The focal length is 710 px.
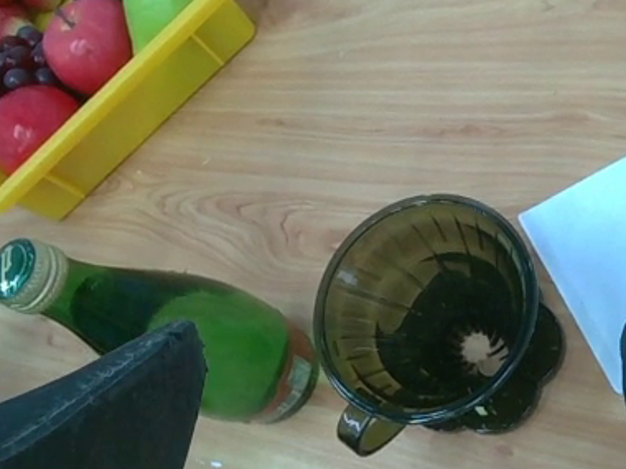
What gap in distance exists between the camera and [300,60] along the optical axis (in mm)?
529

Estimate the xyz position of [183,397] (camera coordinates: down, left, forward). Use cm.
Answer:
(3.2, 2.5, 14.2)

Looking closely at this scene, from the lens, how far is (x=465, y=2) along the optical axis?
47.1 centimetres

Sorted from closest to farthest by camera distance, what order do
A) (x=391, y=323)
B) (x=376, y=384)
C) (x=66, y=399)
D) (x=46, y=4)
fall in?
(x=66, y=399), (x=376, y=384), (x=391, y=323), (x=46, y=4)

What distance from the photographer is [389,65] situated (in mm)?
483

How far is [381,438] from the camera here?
0.318 meters

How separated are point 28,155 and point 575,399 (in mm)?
415

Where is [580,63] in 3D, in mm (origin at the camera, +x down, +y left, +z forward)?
(-103, -160, 407)

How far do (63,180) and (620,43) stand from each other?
405 mm

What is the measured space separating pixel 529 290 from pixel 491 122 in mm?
167

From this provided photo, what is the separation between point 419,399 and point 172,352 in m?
0.202

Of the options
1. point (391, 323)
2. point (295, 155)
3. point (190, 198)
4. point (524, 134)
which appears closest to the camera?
point (391, 323)

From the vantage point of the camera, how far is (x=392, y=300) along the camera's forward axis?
35.7 cm

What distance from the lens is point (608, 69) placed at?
15.59 inches

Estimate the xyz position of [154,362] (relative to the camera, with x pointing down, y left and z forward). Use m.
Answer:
(0.022, 0.027, 0.127)

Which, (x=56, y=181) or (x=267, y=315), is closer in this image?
(x=267, y=315)

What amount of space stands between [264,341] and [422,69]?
0.215 metres

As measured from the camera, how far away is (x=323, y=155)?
0.481 meters

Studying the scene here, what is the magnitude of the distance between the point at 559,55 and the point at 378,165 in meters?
0.131

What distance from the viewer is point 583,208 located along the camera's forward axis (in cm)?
37.0

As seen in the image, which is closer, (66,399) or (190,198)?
(66,399)

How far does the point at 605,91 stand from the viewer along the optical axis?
0.392 meters

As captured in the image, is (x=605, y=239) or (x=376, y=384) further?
(x=605, y=239)
